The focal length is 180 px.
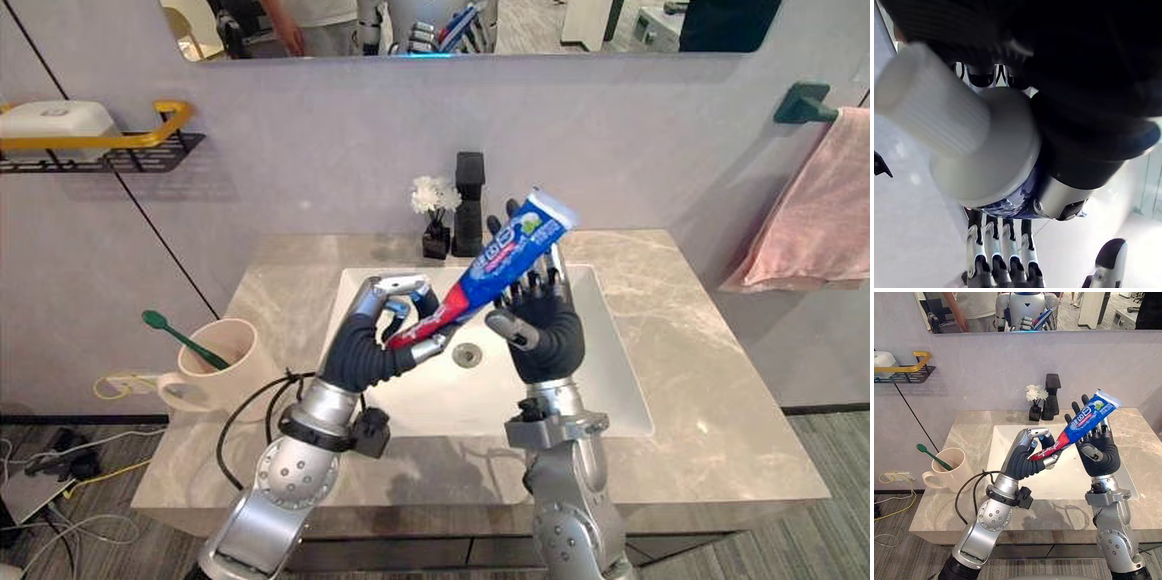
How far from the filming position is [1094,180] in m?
0.08

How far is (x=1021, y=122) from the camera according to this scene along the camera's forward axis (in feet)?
0.25

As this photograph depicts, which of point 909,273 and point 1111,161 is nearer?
point 1111,161

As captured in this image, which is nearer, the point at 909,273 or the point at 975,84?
the point at 975,84

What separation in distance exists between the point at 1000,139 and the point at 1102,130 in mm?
39

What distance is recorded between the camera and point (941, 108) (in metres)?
0.06

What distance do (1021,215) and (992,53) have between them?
8.4cm

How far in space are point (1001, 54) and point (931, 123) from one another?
1.34 inches

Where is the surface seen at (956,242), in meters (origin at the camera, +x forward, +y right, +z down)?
(0.553, -0.189, 0.303)

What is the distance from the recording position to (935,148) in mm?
69

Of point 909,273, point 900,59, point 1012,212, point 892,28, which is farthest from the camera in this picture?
point 909,273

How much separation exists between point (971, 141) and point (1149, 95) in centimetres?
6.2

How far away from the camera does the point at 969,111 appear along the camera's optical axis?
0.222 feet

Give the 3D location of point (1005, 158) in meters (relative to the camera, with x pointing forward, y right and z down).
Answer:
(0.074, -0.005, 0.006)

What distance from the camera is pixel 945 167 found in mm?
79

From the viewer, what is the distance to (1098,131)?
0.06m

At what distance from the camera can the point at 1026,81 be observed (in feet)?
0.23

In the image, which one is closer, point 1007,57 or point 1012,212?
point 1007,57

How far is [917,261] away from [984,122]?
1.917 ft

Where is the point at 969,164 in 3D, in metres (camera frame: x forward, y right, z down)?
(0.077, -0.020, 0.009)

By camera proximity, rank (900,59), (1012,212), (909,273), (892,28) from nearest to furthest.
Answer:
(900,59) < (1012,212) < (892,28) < (909,273)

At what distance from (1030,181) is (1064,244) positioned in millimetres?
1065

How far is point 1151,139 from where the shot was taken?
0.07 meters
